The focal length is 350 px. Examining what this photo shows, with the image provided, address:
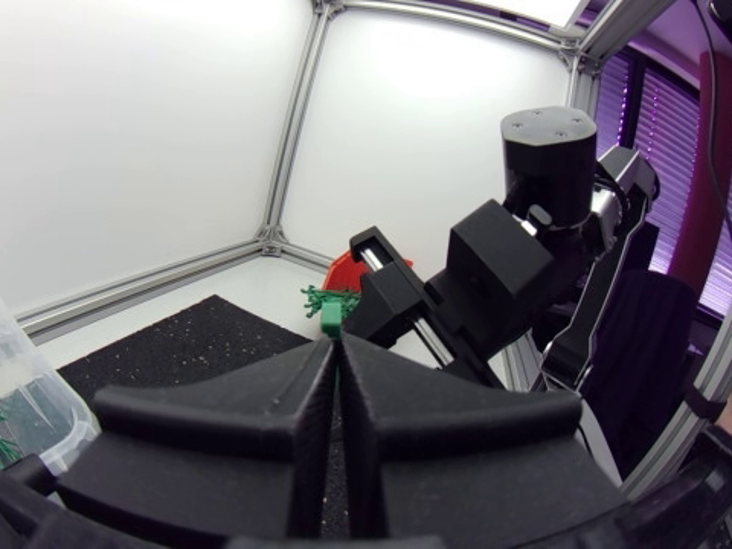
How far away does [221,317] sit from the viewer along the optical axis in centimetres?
55.8

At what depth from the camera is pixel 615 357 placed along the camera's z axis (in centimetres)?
88.1

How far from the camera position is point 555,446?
3.8cm

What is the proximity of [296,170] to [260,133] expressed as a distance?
0.560ft

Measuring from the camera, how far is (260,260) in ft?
2.974

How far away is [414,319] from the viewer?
7.25 inches

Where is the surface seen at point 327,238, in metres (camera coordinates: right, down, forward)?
(-0.108, -0.100, 0.955)

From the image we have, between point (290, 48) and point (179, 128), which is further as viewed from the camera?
point (290, 48)

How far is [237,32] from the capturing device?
0.550 meters

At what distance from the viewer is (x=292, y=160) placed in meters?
0.910

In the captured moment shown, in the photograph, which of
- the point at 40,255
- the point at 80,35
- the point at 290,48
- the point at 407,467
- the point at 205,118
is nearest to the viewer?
the point at 407,467

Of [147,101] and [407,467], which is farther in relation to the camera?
[147,101]

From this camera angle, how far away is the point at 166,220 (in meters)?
0.587

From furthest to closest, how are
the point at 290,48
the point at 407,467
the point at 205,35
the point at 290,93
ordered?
the point at 290,93, the point at 290,48, the point at 205,35, the point at 407,467

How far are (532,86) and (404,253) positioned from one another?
567mm

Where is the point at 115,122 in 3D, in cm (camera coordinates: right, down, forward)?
(-38.1, -22.8, 38.8)

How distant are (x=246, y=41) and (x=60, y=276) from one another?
596mm

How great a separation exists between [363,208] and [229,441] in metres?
0.892

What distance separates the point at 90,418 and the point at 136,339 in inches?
14.40

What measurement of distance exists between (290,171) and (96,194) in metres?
0.582

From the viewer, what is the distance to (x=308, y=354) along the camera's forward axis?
0.275 feet

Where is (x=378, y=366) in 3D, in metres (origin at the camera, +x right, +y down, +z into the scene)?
(0.003, 0.020, 0.074)
